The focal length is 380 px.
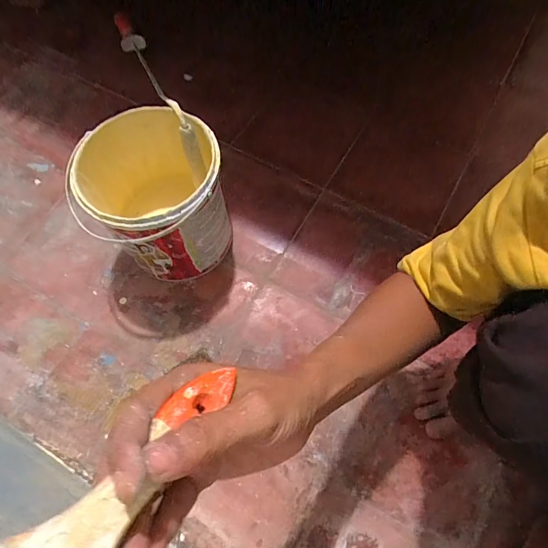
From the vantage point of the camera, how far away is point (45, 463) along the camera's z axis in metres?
0.47

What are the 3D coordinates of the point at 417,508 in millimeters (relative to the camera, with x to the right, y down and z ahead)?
(179, 292, 471)

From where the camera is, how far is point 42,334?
567mm

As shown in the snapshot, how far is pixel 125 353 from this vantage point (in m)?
0.55

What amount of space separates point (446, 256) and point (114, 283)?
0.49 metres

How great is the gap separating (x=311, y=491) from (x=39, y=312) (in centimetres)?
47.3

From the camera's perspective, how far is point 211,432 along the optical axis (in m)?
0.17

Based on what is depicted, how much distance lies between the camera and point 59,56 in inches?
33.37

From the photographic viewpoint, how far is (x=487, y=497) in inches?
18.56

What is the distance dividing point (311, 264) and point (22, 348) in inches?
17.73

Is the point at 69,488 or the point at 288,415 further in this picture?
the point at 69,488

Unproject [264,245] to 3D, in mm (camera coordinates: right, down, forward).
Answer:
(-15, -47, 617)

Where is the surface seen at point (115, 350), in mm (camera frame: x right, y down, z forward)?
(-233, 112, 555)

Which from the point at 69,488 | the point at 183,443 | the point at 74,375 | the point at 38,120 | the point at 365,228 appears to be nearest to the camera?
the point at 183,443

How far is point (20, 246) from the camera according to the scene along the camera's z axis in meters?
0.63

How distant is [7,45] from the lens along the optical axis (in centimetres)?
82.6

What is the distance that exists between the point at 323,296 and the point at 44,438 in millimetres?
433

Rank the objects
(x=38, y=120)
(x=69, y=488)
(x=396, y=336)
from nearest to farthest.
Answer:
(x=396, y=336) < (x=69, y=488) < (x=38, y=120)

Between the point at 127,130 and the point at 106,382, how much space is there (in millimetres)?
353

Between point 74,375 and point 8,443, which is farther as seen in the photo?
point 74,375

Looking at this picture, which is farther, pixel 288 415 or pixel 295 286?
pixel 295 286

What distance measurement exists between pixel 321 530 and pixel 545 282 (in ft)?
1.32

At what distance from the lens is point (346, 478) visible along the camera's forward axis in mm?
487
